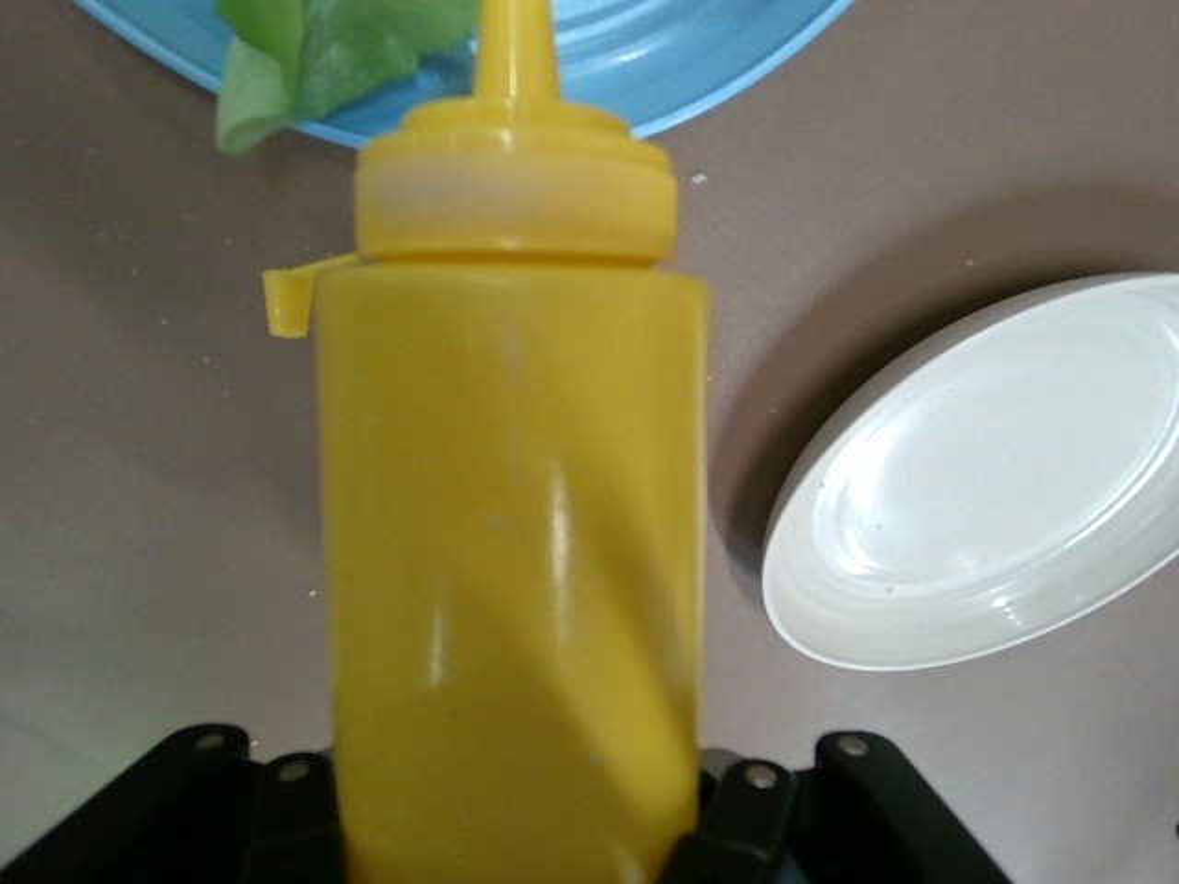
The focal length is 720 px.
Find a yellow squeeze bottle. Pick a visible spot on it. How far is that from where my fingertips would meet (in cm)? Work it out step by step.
Where the fingertips would meet: at (547, 704), depth ≈ 16.4 cm
Yellow squeeze bottle: at (507, 553), depth ≈ 7.1 cm
Ahead = object depth − fingertip depth = 7.1 − 16.4 = -9.3 cm
Right of the fingertips ≈ 0.2 cm
Down from the fingertips ≈ -4.9 cm
Straight-line distance = √(ahead² + right² + down²) = √((-9.3)² + 0.2² + (-4.9)²) = 10.5 cm
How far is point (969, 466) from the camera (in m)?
0.275
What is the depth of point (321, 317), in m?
0.076
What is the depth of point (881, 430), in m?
0.247
